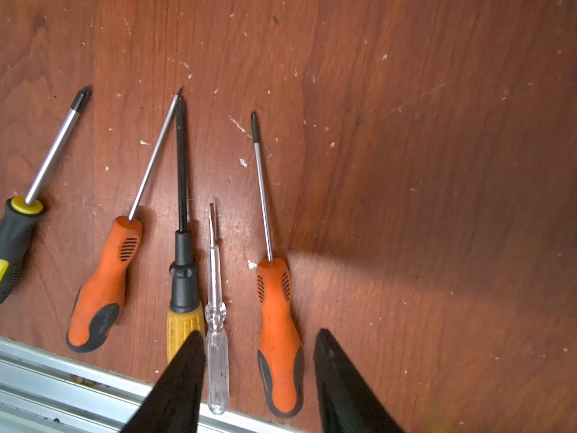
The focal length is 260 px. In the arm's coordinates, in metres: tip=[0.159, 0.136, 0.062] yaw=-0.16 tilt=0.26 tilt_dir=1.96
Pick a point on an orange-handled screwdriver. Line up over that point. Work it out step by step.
Orange-handled screwdriver: pixel (103, 288)
Spot straight below the gripper: (268, 281)
Gap right in the image ≈ -0.094 m
Gap up in the image ≈ -0.010 m
Image right, in the arm's axes = (cos(yaw), sin(yaw)) = (cos(-0.16), sin(-0.16)) = (0.987, -0.159)
Image up, in the arm's axes = (-sin(yaw), cos(yaw)) = (0.159, 0.987)
Move = gap right × image right + gap up × image up = -0.094 × (0.987, -0.159) + (-0.010) × (0.159, 0.987) = (-0.094, 0.005) m
Goal = tip + move = (0.159, 0.136) + (-0.094, 0.005) = (0.065, 0.141) m
Length of the move = √((-0.094)² + 0.005²) = 0.094 m
Lined up before moving (within 0.02 m)? 0.094 ≥ 0.02, so no
